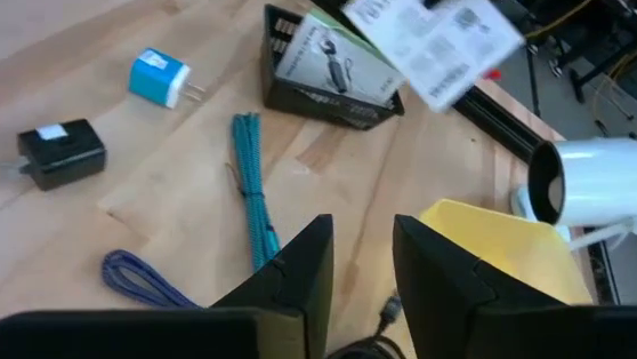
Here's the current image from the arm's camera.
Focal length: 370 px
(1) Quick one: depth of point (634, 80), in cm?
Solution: 387 centimetres.
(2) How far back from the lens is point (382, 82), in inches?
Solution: 16 inches.
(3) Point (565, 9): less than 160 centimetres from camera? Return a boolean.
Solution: False
